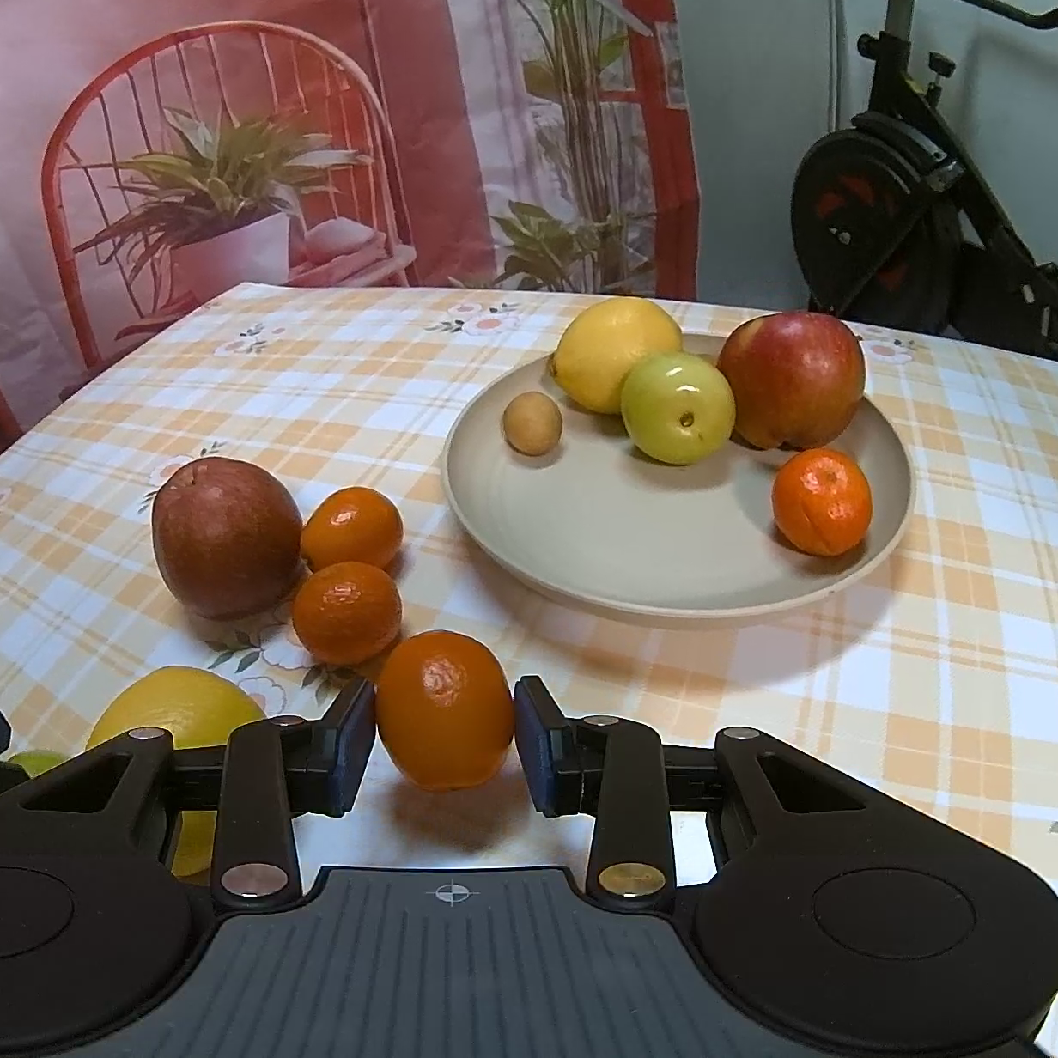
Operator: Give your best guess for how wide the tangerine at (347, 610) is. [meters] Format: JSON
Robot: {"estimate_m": 0.037}
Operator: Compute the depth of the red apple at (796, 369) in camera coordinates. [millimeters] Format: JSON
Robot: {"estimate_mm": 220}
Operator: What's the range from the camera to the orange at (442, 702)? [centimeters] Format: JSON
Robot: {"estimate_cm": 13.9}
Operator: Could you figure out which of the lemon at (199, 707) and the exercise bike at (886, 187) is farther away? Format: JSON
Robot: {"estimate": "exercise bike"}
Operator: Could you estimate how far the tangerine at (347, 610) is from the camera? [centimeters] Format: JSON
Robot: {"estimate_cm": 20.5}
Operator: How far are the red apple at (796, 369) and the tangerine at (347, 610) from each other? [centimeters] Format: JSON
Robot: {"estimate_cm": 19.4}
